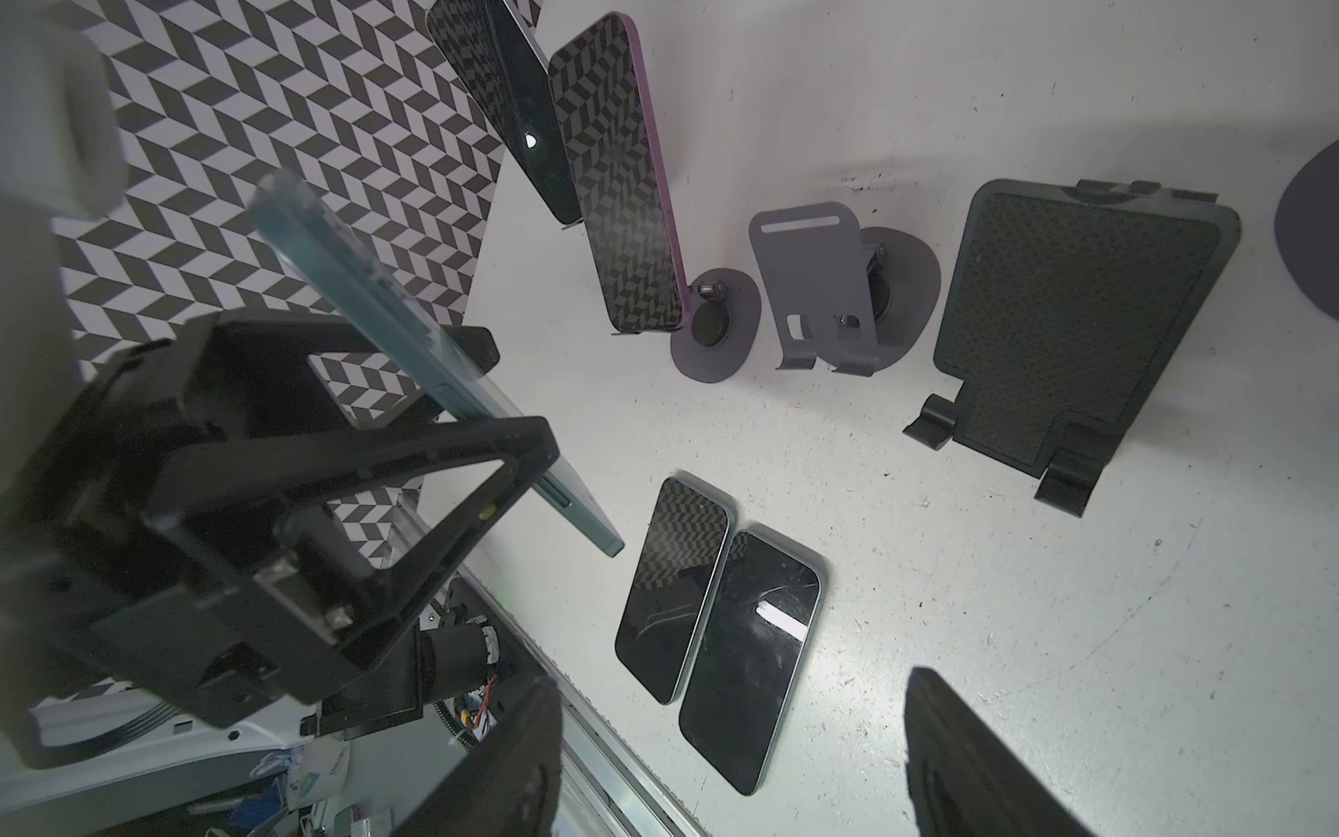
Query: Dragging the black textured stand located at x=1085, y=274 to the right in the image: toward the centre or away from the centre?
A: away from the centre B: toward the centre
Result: A
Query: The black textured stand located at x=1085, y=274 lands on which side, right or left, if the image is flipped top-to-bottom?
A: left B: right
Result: B
